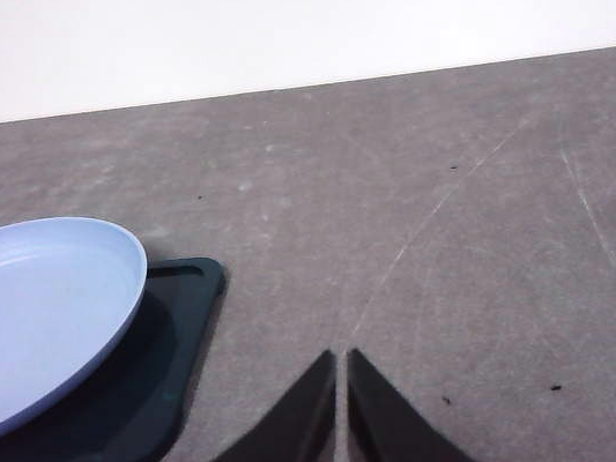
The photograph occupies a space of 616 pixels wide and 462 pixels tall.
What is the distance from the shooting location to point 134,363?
0.972 ft

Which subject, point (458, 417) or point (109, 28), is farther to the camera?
point (109, 28)

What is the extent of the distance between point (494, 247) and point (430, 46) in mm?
400

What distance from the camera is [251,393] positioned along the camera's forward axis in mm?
271

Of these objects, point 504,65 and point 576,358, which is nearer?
point 576,358

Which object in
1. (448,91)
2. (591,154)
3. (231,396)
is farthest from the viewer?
(448,91)

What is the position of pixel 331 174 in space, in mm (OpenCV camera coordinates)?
(21, -50, 467)

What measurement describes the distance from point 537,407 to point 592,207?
19.0 cm

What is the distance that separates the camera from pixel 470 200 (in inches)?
15.64

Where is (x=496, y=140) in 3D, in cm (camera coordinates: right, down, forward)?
(17.5, -8.4, 47.9)

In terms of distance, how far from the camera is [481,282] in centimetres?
31.6

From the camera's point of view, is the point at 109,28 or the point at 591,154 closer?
the point at 591,154

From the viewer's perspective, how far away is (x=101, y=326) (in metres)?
0.32

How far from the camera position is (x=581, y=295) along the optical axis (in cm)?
29.4

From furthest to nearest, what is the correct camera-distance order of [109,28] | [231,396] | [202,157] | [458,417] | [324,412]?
[109,28] → [202,157] → [231,396] → [458,417] → [324,412]

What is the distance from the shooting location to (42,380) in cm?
29.2

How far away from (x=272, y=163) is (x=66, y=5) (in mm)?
347

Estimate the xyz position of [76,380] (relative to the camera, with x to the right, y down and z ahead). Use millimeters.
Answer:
(-113, 73, 263)

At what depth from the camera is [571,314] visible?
0.925 feet

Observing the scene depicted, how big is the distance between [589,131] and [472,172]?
13.3 centimetres

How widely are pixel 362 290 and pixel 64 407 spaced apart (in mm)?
175

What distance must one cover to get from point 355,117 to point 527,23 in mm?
265

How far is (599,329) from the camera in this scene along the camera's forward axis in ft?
0.89
